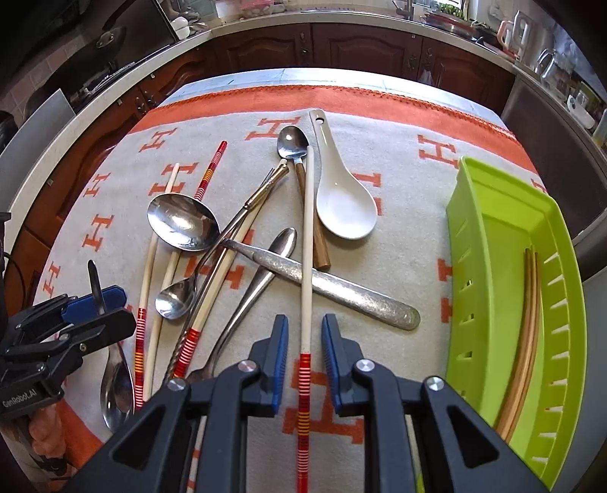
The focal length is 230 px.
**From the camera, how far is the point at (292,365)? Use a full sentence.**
The point at (292,365) is at a depth of 12.0 cm.

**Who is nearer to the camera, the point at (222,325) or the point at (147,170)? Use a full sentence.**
Between the point at (222,325) and the point at (147,170), the one more in the foreground is the point at (222,325).

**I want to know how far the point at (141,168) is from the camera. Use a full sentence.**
From the viewpoint of this photo, the point at (141,168) is 21.4 cm away.

